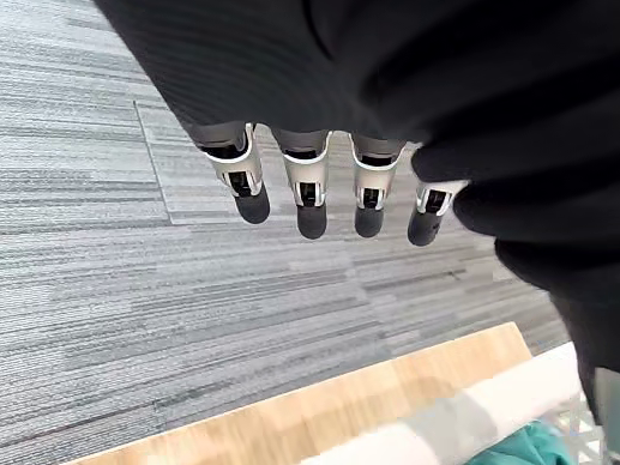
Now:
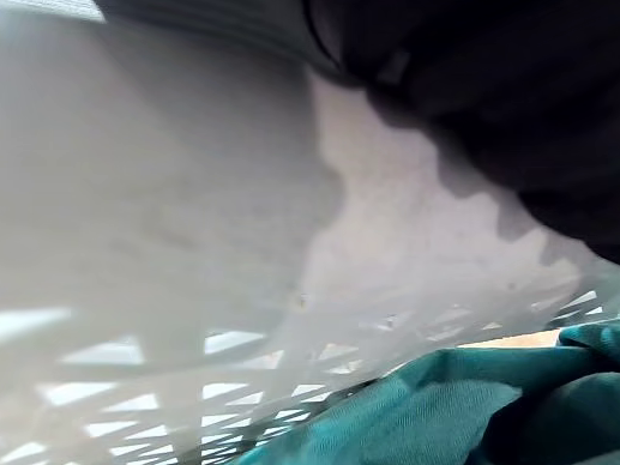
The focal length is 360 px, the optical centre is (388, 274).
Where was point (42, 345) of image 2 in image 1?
out of view
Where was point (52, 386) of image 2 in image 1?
out of view
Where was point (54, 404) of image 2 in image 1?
out of view
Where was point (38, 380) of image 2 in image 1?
out of view
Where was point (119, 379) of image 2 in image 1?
out of view
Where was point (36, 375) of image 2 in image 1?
out of view
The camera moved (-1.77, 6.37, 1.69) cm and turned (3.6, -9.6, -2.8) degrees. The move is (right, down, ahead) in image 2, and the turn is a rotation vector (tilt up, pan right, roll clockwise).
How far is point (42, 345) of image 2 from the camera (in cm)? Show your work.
Match in image 1: out of view, so can't triangulate
Depth ≈ 6.1 cm
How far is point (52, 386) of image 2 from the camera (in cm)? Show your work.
Match in image 1: out of view, so can't triangulate
Depth ≈ 7.2 cm
